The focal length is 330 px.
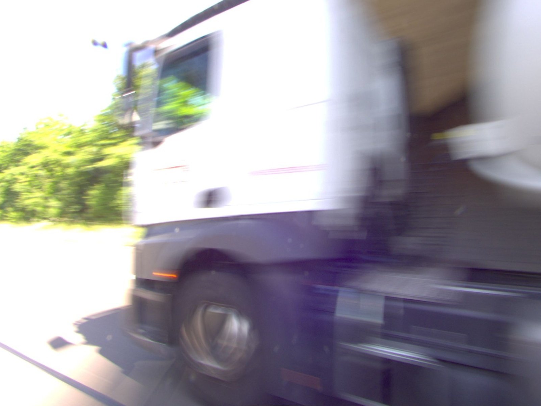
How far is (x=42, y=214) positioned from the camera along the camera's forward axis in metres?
28.2

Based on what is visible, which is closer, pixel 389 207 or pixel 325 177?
pixel 389 207

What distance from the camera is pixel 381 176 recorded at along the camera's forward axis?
6.27 feet

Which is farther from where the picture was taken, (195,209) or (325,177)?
(195,209)

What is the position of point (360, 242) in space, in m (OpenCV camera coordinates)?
(0.51, 0.21, 1.84)

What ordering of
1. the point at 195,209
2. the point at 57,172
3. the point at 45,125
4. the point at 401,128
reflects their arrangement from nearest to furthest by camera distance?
the point at 401,128
the point at 195,209
the point at 57,172
the point at 45,125

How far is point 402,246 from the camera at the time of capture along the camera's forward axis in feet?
5.82

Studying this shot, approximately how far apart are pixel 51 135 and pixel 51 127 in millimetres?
729

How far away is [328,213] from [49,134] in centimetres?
3784

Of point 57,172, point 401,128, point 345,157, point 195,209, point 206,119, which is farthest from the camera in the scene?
point 57,172

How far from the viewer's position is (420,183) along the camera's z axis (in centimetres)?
180

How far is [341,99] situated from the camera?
2.02m

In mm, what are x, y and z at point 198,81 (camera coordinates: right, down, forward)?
(-461, -750, 2165)

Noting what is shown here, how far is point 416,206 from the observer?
1809 mm

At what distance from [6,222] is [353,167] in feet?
134

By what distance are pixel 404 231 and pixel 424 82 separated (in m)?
0.78

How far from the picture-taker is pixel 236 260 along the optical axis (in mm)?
2318

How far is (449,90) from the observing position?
74.4 inches

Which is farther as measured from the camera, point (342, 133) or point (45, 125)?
point (45, 125)

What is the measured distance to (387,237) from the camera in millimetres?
1823

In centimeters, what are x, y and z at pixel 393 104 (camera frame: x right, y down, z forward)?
(70, -53, 187)

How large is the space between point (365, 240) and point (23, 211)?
3751 centimetres

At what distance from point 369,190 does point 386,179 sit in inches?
4.5
